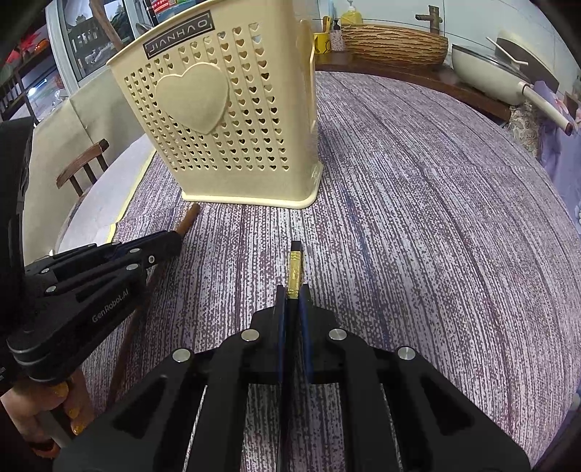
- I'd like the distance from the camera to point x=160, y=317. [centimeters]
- About 12.9 centimeters
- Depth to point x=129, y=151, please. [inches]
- About 12.8 inches
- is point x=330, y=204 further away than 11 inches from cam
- No
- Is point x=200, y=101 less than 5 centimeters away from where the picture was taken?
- No
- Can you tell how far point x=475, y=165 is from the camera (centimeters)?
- About 17.6 centimeters
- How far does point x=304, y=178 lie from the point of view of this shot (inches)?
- About 6.0 inches
